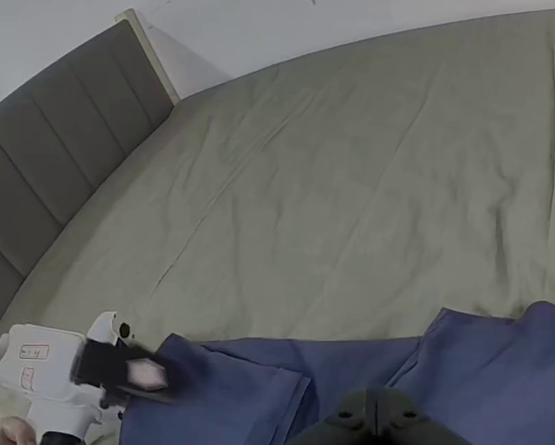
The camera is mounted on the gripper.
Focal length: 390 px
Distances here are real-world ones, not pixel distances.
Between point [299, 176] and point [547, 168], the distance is 34.6 centimeters.
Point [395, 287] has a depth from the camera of 35.4 centimeters.
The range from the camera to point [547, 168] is 37.1 centimeters.
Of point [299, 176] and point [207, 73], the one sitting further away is point [207, 73].
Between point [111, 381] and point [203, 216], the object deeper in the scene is point [203, 216].
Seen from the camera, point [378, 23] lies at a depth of 99.7 centimeters.
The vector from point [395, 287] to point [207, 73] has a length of 116.2 centimeters.
